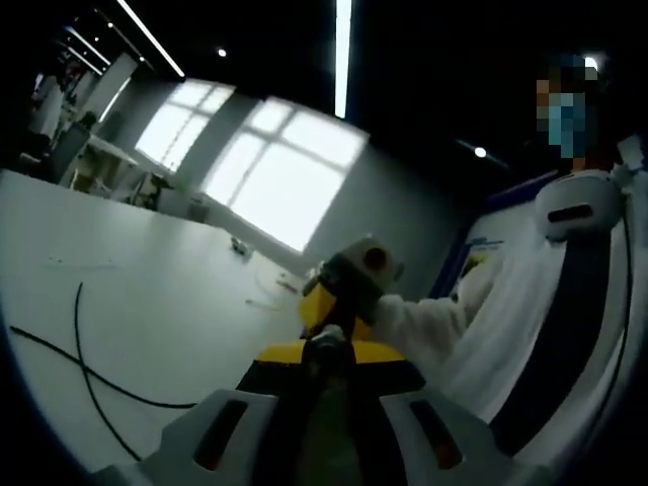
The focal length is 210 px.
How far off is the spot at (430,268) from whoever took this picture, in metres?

2.397 m.

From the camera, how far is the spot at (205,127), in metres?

2.506 m.

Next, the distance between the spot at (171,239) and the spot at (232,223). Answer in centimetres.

166.3 cm.

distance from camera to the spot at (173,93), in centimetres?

253.6 cm.

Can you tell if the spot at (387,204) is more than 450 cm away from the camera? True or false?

False.

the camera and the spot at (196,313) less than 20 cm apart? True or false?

False.

